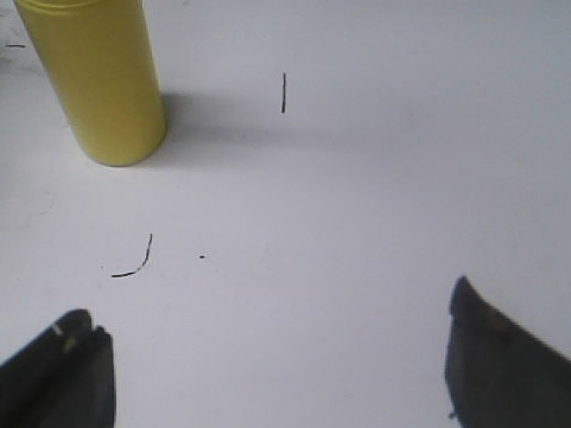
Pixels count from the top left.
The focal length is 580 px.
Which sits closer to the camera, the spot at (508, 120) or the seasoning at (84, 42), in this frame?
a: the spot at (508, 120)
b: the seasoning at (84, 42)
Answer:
b
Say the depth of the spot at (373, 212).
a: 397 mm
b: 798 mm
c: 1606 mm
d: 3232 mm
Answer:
a
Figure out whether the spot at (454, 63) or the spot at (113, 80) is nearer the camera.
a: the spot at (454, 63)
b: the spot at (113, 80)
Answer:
b
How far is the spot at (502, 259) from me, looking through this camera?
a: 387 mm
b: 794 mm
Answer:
a
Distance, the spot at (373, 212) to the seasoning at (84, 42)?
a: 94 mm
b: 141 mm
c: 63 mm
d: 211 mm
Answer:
d
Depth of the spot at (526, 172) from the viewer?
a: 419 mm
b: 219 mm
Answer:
a
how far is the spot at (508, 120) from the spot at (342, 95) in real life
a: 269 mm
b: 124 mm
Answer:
b
